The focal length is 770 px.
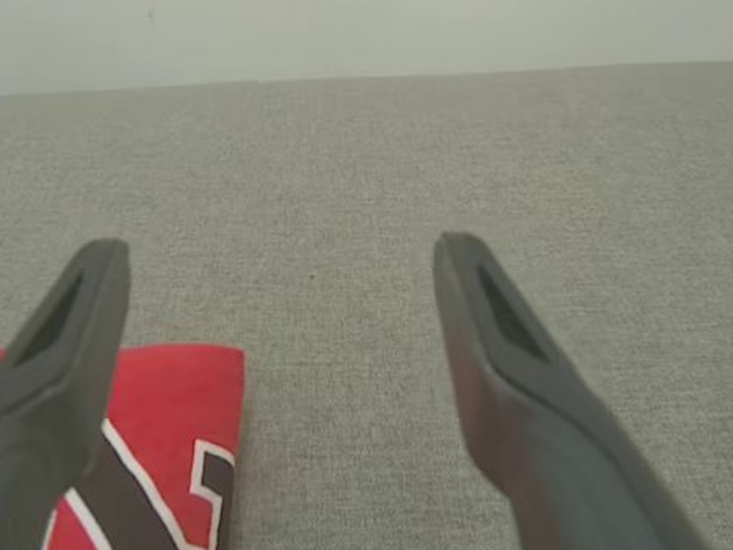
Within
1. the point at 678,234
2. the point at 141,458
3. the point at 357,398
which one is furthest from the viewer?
the point at 678,234

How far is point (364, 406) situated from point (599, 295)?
98 millimetres

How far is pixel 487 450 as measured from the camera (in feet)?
0.297

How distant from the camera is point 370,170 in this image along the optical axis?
34.9 cm

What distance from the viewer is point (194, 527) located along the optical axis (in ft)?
0.589

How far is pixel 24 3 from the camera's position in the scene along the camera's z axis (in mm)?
568

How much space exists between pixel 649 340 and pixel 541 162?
121mm

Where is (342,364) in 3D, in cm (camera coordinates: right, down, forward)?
(-0.8, 2.8, 24.9)

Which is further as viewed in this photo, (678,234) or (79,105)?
(79,105)

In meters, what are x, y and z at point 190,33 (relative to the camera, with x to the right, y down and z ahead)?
(-0.139, -0.192, 0.589)

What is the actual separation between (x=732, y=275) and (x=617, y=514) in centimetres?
24.5

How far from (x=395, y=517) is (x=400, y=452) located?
21 millimetres

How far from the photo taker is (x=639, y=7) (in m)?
0.592

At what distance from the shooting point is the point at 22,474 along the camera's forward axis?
7.7 centimetres

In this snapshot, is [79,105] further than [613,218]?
Yes

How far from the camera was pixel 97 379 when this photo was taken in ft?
0.306

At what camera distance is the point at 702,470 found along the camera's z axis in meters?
0.221

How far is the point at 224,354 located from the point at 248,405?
0.026m

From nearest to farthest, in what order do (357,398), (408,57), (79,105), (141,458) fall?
(141,458) < (357,398) < (79,105) < (408,57)

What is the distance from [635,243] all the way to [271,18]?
382 millimetres

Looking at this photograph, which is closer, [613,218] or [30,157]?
[613,218]

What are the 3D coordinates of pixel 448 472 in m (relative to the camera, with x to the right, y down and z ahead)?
(0.023, 0.055, 0.219)

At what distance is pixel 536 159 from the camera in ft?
1.171
